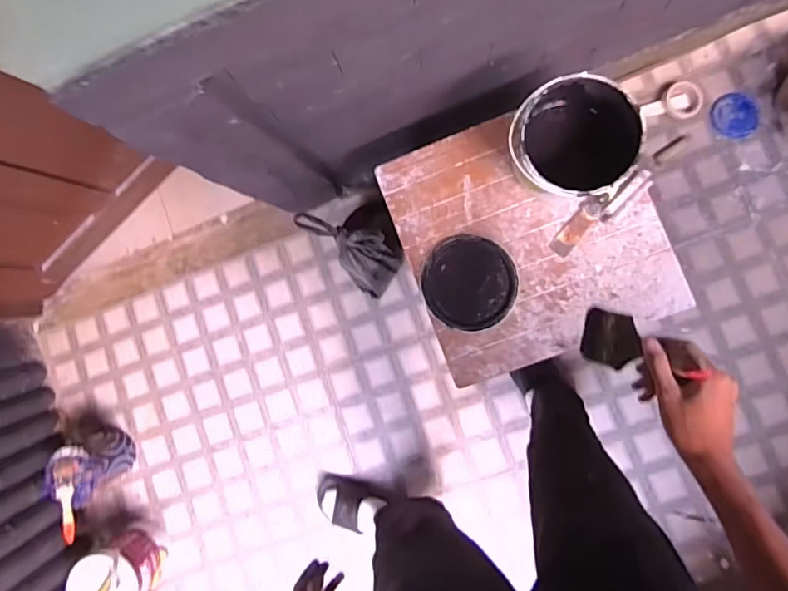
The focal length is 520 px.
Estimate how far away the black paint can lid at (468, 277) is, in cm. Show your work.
Edges: (418, 281), (518, 281)
Physical size ≈ 18.8 cm
Apparent size = 518 - 418 = 100 px
Distance from the camera = focal length × physical size / apparent size = 520 × 18.8 / 100 = 97.8 cm
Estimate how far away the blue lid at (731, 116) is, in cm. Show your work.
Edges: (708, 116), (760, 116)
Physical size ≈ 13.5 cm
Apparent size = 760 - 708 = 52 px
Distance from the camera = focal length × physical size / apparent size = 520 × 13.5 / 52 = 135.0 cm
